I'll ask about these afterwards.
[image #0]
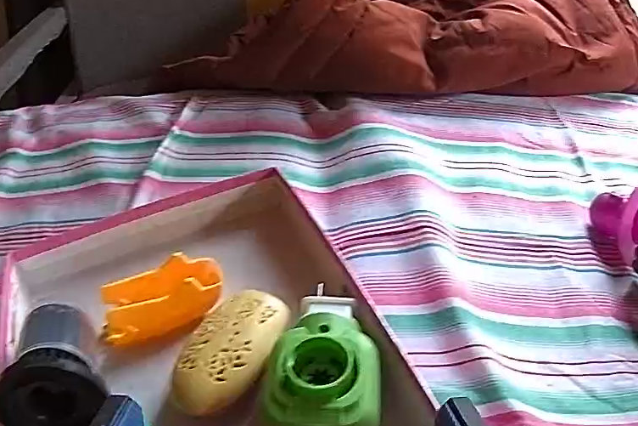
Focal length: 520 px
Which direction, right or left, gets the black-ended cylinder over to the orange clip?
Right
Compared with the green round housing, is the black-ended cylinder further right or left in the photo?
Left
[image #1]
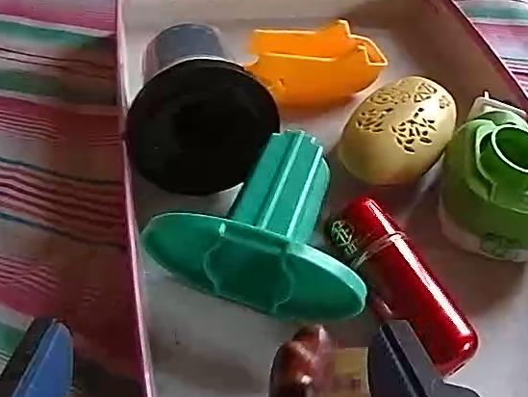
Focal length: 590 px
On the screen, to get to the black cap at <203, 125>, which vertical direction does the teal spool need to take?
Up
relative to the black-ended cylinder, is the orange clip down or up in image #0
Up
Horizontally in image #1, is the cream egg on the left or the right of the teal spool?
Right
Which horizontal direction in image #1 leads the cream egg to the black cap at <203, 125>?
Left
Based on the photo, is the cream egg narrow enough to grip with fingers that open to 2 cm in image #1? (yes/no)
No
